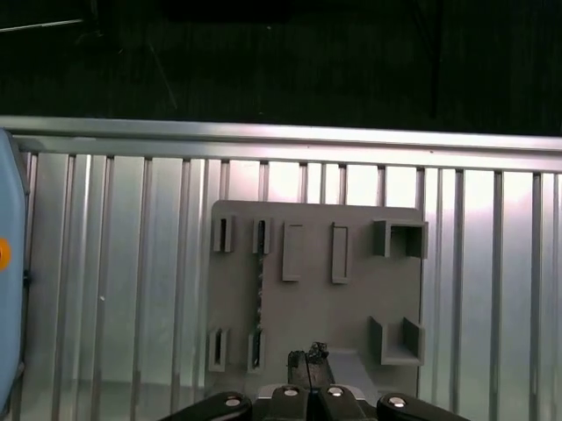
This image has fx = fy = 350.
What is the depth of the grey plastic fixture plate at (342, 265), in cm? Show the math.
True size: about 20.8 cm
Opposite edges: (208, 296), (420, 301)
Size in pixels = sqrt((420 - 208)^2 + (301 - 296)^2) = 212 px
Distance = focal length * true size / size in pixels = 350 * 20.8 / 212 = 34.3 cm
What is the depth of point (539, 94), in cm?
113.0
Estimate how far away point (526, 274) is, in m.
0.346
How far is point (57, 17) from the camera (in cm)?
114.4
